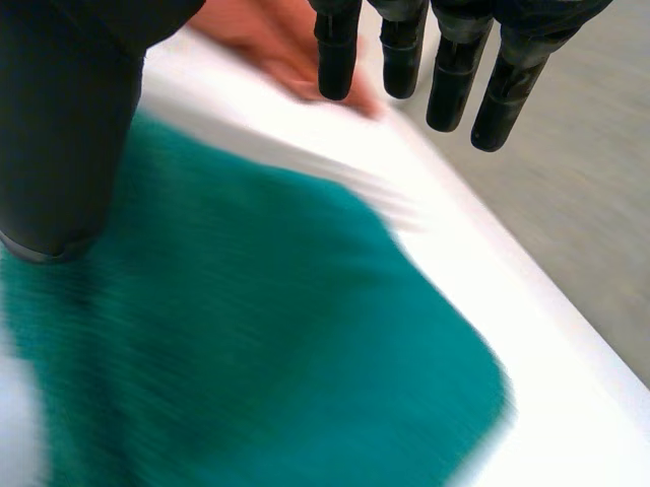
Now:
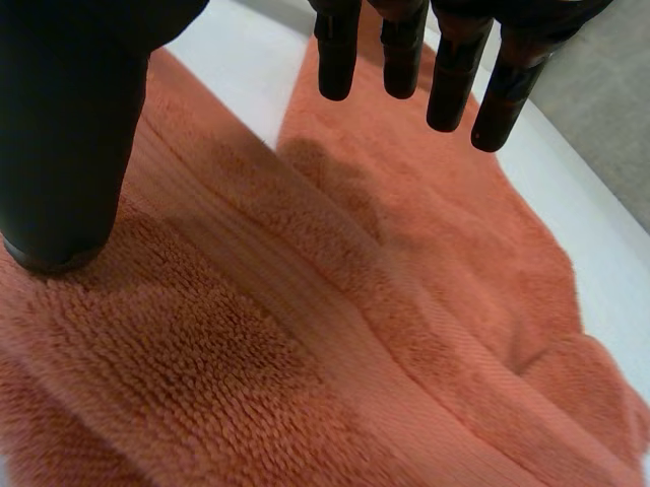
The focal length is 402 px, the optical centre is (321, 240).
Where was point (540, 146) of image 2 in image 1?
[406, 159]
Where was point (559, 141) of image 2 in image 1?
[426, 152]
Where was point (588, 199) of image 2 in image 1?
[452, 206]
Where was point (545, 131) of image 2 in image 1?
[413, 143]
